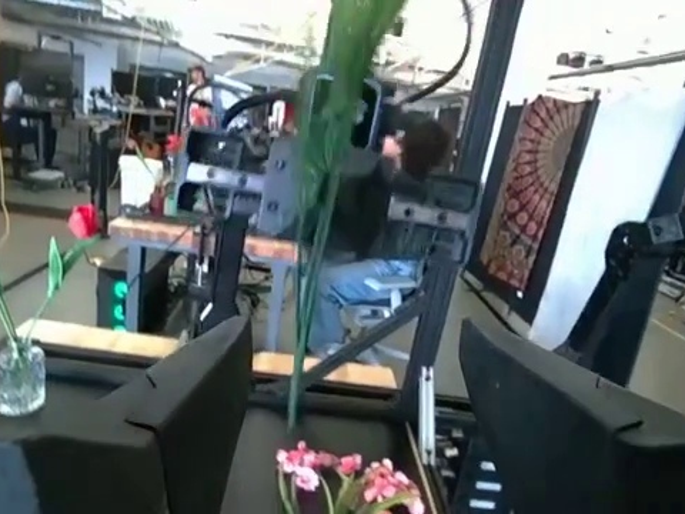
* **distance between the surface at (x=76, y=117) and the surface at (x=52, y=159):** 0.57 m
* **camera-nearest of the surface at (x=552, y=259) and the surface at (x=214, y=167):** the surface at (x=214, y=167)
* **the surface at (x=76, y=117) depth from viewpoint:** 4.79 m
* **the surface at (x=17, y=57) z distance from camera:** 4.58 m
* **greater camera distance (the surface at (x=684, y=134), the surface at (x=384, y=407)):** the surface at (x=684, y=134)
* **depth of the surface at (x=52, y=159):** 4.94 m
* **d(the surface at (x=384, y=407), the surface at (x=17, y=57)):** 5.60 m
